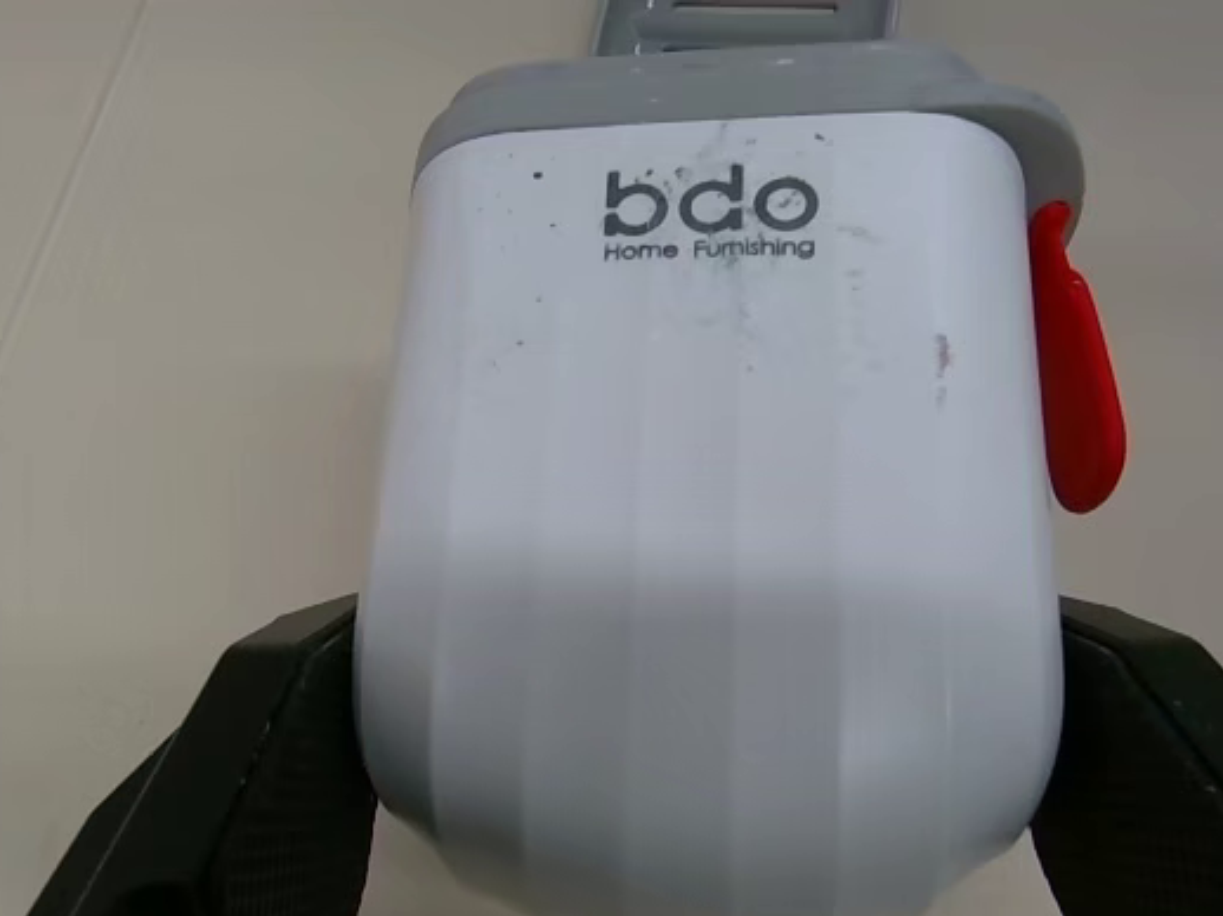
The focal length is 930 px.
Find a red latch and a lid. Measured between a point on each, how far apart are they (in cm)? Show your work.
Red latch: pixel (1082, 402), depth ~ 9.1 cm
Lid: pixel (872, 76), depth ~ 8.6 cm
Offset in the image plane ~ 3.7 cm
Depth offset = 9.1 - 8.6 = 0.5 cm
Straight-line distance = sqrt(offset in the image plane**2 + depth offset**2) = sqrt(3.7**2 + 0.5**2) = 3.7 cm
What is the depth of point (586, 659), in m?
0.071
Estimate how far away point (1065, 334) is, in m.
0.092
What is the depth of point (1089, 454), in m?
0.091
